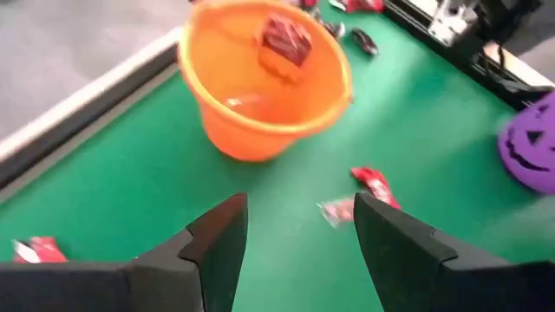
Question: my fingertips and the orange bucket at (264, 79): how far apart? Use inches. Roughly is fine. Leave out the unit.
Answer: 11

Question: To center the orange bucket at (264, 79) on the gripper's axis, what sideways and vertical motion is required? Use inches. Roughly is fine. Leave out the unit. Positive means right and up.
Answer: -1, 1

